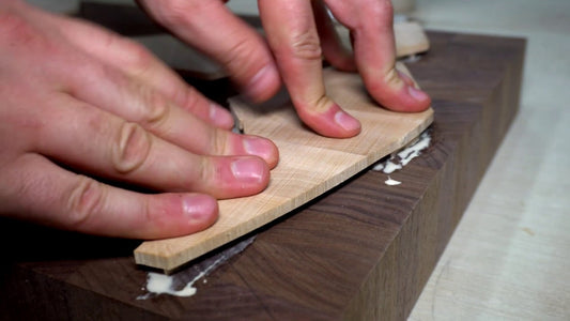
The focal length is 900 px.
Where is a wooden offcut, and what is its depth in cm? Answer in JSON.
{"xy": [295, 164], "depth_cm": 31.2}
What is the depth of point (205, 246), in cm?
26.9
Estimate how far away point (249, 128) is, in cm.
34.5
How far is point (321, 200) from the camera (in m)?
0.303
